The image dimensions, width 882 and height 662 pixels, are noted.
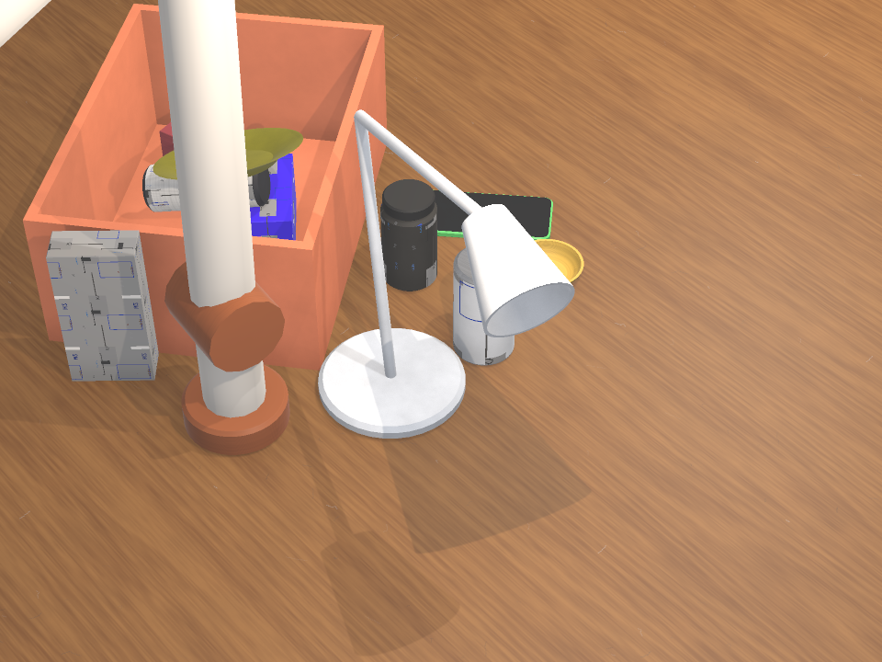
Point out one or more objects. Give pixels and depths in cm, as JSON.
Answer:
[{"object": "jar", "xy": [409, 234], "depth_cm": 186.4}]

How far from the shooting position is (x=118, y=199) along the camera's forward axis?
2027 millimetres

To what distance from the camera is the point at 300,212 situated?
6.638 ft

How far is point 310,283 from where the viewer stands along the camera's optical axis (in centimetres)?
175.4

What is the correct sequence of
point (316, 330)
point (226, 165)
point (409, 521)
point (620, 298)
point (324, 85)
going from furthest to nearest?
point (324, 85) > point (620, 298) > point (316, 330) > point (409, 521) > point (226, 165)

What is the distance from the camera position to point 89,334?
178.1cm

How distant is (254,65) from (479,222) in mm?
754

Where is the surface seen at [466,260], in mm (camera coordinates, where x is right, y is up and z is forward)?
(26, 72, 1783)

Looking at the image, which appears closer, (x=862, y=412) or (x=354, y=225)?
(x=862, y=412)

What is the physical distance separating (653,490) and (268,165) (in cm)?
53.0

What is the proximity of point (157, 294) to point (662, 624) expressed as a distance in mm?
621

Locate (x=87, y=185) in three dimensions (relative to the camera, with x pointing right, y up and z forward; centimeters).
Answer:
(-39.0, 16.1, 190.9)

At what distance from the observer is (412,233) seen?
1863 mm

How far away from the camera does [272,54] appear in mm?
2046

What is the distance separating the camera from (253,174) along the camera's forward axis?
6.006 feet

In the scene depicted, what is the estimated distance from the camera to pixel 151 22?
2041 millimetres

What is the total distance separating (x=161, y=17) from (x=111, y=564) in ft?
1.755

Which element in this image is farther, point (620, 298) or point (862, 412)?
point (620, 298)
